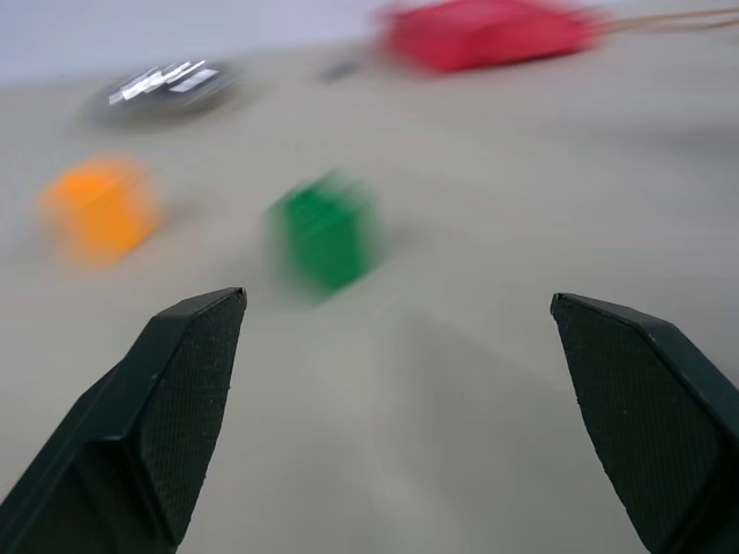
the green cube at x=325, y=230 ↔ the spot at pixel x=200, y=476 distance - 125 millimeters.
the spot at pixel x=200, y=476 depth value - 75 millimeters.
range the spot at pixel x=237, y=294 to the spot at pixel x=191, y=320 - 26 millimeters.
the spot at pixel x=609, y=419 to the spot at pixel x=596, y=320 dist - 18 millimeters.
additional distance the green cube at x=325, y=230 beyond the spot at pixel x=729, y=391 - 126 millimeters.
